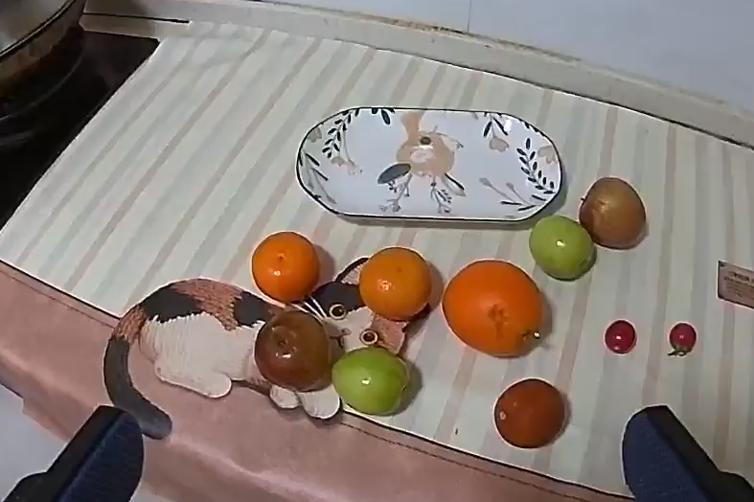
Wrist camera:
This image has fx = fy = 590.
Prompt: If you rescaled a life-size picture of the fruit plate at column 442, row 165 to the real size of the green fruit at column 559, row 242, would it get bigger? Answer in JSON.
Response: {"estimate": "no"}

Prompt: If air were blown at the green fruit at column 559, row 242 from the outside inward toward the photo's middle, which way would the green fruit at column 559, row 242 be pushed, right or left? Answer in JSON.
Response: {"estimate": "left"}

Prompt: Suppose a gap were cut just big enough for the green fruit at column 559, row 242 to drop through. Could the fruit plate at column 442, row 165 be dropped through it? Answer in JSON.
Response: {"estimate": "no"}

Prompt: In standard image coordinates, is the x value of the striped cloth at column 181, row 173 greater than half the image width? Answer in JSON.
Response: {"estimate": "no"}

